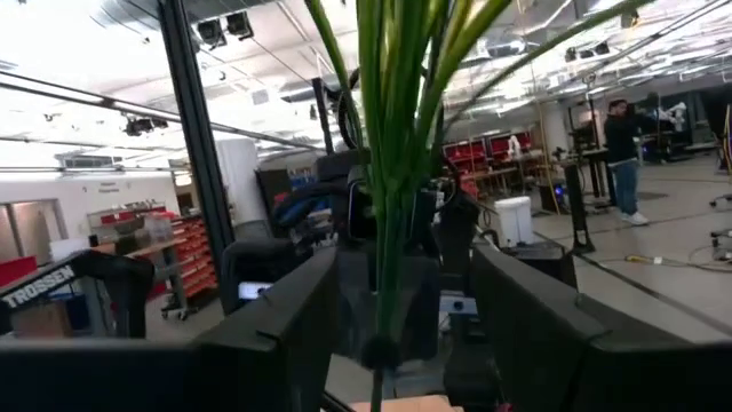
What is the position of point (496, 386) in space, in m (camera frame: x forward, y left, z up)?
(0.551, -0.198, -0.274)

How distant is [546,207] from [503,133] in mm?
1190

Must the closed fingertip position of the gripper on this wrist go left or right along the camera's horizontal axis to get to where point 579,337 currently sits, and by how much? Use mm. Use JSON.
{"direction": "right", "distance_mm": 25}

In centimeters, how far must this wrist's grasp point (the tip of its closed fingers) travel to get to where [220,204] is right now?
54.7

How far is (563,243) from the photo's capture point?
4.111 metres

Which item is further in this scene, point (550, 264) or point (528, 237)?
point (528, 237)

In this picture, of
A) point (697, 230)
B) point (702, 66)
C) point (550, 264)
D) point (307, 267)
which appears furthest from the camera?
point (702, 66)

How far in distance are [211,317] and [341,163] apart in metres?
4.589

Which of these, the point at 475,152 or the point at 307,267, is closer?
the point at 307,267

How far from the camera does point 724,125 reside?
117.64 inches

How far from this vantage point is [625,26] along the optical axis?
181.31 inches

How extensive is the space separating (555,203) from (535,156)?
0.705 m

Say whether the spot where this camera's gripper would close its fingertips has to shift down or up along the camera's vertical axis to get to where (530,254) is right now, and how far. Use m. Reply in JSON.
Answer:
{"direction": "down", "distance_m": 0.334}

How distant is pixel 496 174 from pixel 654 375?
5.332 m

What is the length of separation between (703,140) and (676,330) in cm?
389.9

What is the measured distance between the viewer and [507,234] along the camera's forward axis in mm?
4487

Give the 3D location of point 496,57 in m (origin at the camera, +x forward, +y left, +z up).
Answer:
(4.688, -1.683, 1.843)

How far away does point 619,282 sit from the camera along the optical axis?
303.5 centimetres

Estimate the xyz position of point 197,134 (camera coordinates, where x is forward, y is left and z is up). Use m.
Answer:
(0.588, 0.266, 0.109)

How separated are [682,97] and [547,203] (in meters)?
2.091

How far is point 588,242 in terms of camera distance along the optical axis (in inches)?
160.77

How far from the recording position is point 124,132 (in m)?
4.706

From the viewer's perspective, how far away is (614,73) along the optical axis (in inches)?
187.16

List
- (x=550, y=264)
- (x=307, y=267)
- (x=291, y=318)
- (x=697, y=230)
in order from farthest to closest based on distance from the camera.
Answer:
(x=697, y=230)
(x=550, y=264)
(x=307, y=267)
(x=291, y=318)

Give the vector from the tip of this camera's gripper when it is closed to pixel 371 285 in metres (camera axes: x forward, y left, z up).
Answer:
(0.084, 0.007, -0.024)

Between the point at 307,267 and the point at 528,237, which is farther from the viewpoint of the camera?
the point at 528,237

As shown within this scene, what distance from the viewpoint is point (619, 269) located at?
327.9 centimetres
